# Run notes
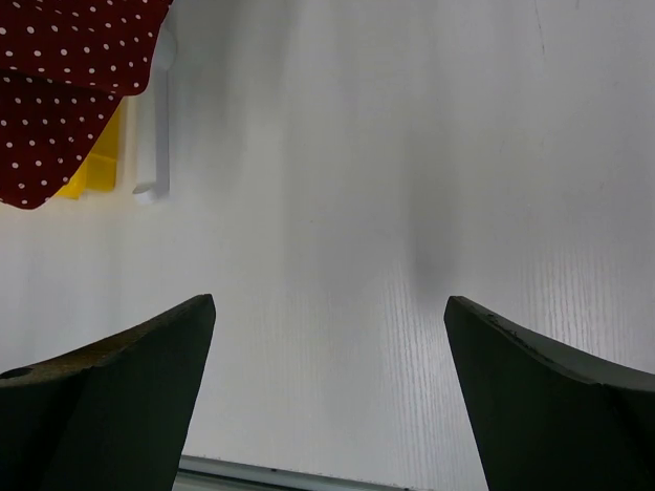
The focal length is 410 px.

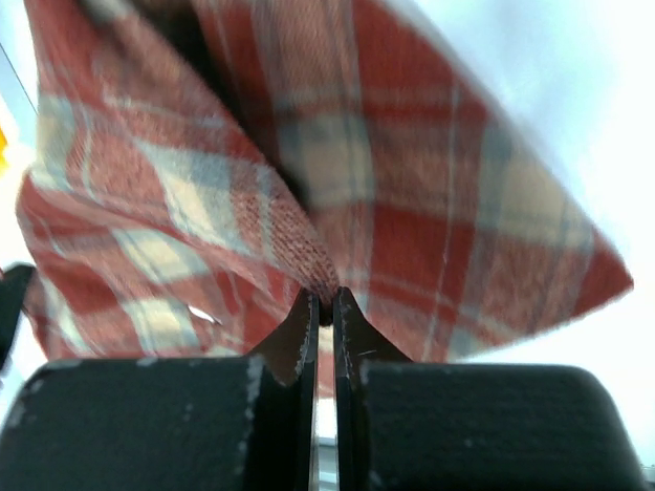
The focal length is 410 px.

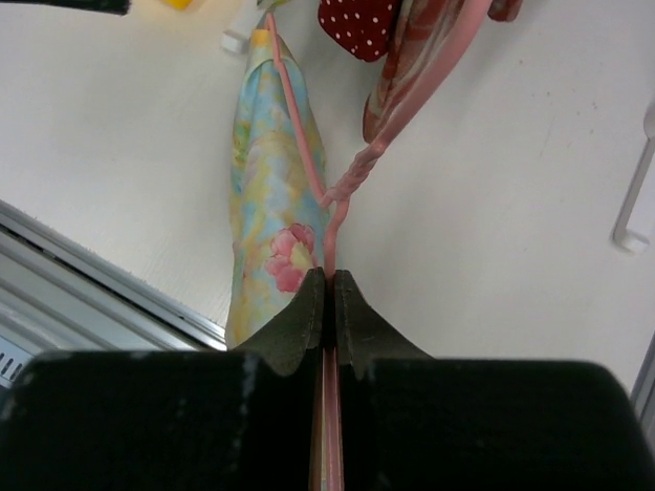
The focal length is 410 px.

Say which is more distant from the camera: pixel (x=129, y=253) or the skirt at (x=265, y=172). Pixel (x=129, y=253).
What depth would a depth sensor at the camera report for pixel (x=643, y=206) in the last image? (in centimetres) 49.5 cm.
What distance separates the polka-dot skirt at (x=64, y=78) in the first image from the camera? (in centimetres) 23.1 cm.
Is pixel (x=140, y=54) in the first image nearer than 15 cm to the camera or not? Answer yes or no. No.
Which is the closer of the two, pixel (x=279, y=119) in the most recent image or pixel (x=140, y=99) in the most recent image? Pixel (x=279, y=119) in the most recent image.
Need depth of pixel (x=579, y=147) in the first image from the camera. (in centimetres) 32.1 cm.
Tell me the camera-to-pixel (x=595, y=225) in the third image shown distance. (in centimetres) 50.2 cm.
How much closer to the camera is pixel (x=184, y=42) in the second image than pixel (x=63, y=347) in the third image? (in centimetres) 24.2 cm.
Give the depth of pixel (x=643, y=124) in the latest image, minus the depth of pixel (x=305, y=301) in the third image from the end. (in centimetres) 13.3 cm.
